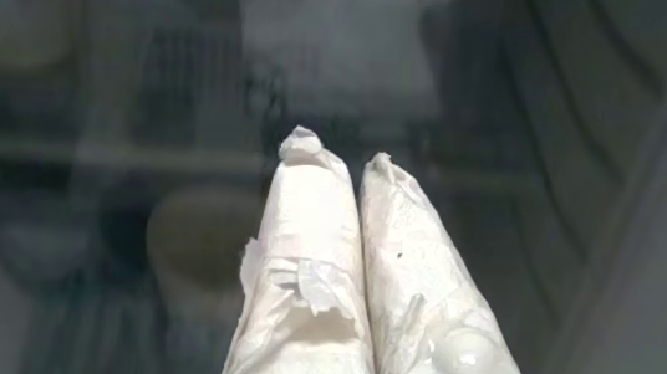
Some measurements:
The 3D distance between pixel 415,86 and pixel 212,143 comes to 123 millimetres.
The camera sees pixel 485,10 at a depth of 438 millimetres.
The scene depth at pixel 415,86 is 473 millimetres.
The scene depth at pixel 208,138 is 477 millimetres.
The distance between the camera and pixel 81,157 comes out to 433 millimetres.
Looking through the camera, pixel 283,71 is about 471 millimetres away.
The camera sees pixel 212,143 at a depth of 479 millimetres.
